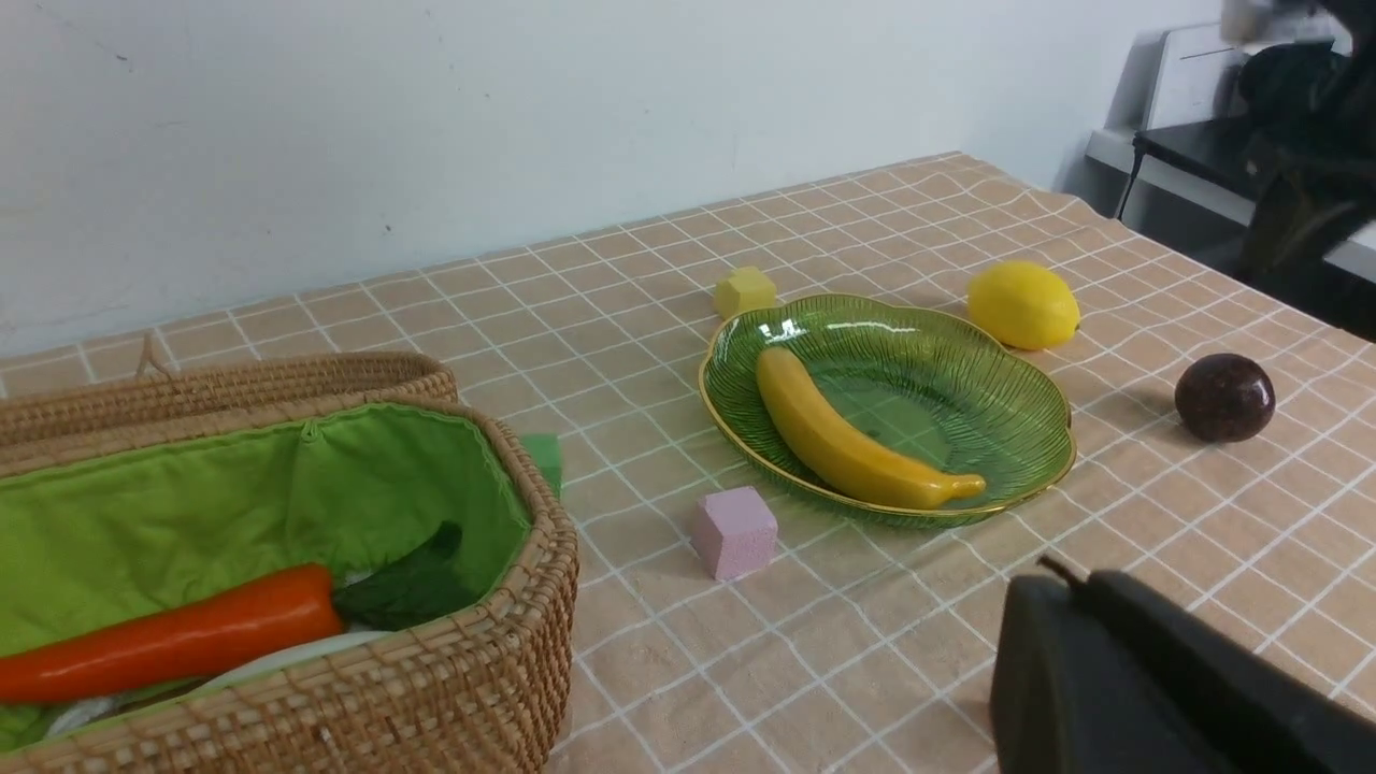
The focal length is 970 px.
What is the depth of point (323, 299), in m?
0.78
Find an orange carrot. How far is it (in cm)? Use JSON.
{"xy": [171, 640], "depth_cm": 41.4}
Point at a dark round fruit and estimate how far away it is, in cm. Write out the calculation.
Location: (1223, 398)
Opposite edges: (1220, 354), (1229, 442)
Span in the image = sqrt((1229 - 1220)^2 + (442 - 354)^2) = 88 px
Actual span: about 6.3 cm
Depth = focal length * actual span / span in the image = 970 * 6.3 / 88 = 69.4 cm
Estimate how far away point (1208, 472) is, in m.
0.69
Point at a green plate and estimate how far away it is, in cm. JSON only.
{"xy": [969, 398], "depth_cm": 70.6}
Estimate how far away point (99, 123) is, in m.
0.63
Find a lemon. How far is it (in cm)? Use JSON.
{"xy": [1023, 304], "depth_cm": 78.5}
